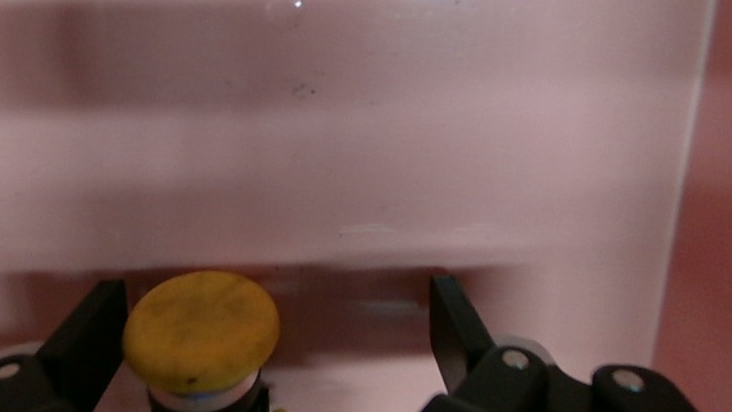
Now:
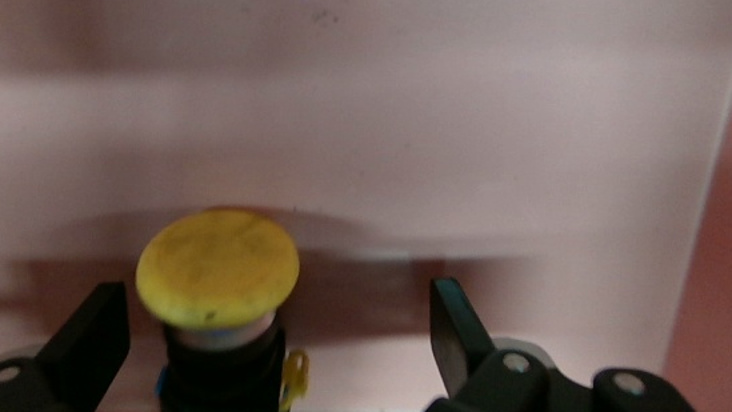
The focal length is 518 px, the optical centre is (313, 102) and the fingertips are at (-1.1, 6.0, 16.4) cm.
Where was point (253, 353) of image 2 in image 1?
out of view
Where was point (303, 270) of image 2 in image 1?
[288, 314]
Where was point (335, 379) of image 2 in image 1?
out of view
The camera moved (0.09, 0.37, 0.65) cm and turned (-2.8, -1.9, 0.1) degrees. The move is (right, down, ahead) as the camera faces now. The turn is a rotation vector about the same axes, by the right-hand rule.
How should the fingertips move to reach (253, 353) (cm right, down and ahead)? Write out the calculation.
Same point in image 1: out of view, so can't triangulate
Depth ~ 12.2 cm
Right of the camera = (x - centre x) * depth / focal length = (253 - 313) * 12.2 / 518 = -1.4 cm
Down from the camera = (y - centre y) * depth / focal length = (353 - 102) * 12.2 / 518 = 5.9 cm
Offset = (right, down, depth) - fingertips = (-1.4, 5.9, 12.2) - (-1.1, 6.0, 16.4) = (-0.3, -0.1, -4.2) cm
Between the fingers? maybe
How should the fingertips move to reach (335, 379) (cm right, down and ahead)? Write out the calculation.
Same point in image 1: out of view, so can't triangulate
Depth ~ 16.0 cm
Right of the camera = (x - centre x) * depth / focal length = (335 - 313) * 16.0 / 518 = 0.7 cm
Down from the camera = (y - centre y) * depth / focal length = (379 - 102) * 16.0 / 518 = 8.6 cm
Offset = (right, down, depth) - fingertips = (0.7, 8.6, 16.0) - (-1.1, 6.0, 16.4) = (1.8, 2.6, -0.4) cm
Between the fingers? no
